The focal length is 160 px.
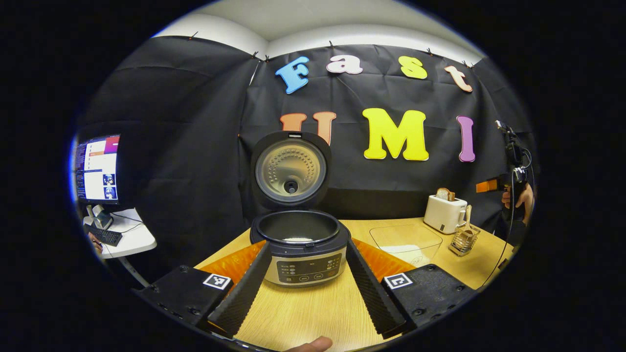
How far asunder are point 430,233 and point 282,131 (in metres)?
0.69

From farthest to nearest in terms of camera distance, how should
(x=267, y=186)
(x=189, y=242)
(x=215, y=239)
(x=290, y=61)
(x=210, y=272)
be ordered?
(x=290, y=61) → (x=215, y=239) → (x=189, y=242) → (x=267, y=186) → (x=210, y=272)

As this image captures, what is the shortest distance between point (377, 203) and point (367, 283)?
69.5 cm

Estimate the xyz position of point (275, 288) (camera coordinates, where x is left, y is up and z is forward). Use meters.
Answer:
(0.083, -0.282, 0.256)

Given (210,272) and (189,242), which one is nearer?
(210,272)

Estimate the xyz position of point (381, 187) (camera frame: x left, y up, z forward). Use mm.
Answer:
(-329, -50, 679)

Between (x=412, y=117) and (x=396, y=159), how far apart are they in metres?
0.26

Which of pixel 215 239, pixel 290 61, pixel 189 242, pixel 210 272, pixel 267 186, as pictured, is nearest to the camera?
pixel 210 272

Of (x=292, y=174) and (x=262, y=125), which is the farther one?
(x=262, y=125)

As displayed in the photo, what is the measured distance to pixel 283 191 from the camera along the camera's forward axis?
43.1 cm

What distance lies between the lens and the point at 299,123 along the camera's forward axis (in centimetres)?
80.8

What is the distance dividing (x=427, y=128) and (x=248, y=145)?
0.98 metres

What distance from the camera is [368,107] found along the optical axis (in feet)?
2.21

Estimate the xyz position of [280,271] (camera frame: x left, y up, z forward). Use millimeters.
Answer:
(56, -187, 223)

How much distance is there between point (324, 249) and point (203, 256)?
88.8 cm

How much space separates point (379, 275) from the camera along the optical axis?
0.08m

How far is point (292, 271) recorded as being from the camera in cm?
22.3

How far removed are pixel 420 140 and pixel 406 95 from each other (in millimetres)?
289

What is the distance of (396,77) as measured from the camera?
0.59m

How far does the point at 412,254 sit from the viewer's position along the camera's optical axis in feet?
1.12

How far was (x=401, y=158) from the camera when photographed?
25.17 inches

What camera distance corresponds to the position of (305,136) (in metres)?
0.37

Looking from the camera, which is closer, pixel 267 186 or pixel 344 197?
pixel 267 186
